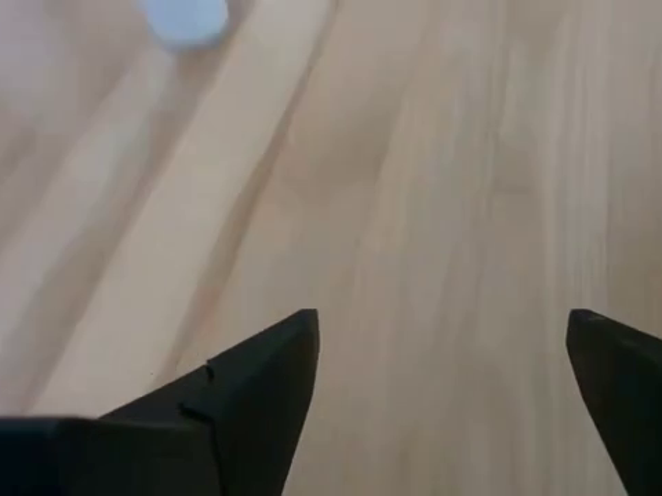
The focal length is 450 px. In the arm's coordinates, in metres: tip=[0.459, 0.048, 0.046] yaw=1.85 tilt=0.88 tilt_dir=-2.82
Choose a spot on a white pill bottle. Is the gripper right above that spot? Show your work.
White pill bottle: pixel (189, 21)
Going straight down, the gripper lands at: (436, 378)
Error right in the image ≈ -0.115 m
Error up in the image ≈ 0.168 m
Image right, in the arm's axes = (cos(yaw), sin(yaw)) = (cos(1.85), sin(1.85)) = (-0.276, 0.961)
Image up, in the arm's axes = (-sin(yaw), cos(yaw)) = (-0.961, -0.276)
Move = error right * image right + error up * image up = -0.115 * (-0.276, 0.961) + 0.168 * (-0.961, -0.276) = (-0.130, -0.157) m
New position = tip + move = (0.459, 0.048) + (-0.130, -0.157) = (0.329, -0.109) m
Distance to move = sqrt((-0.130)^2 + (-0.157)^2) = 0.204 m
Lined up (within 0.02 m)? 0.204 >= 0.02, so no
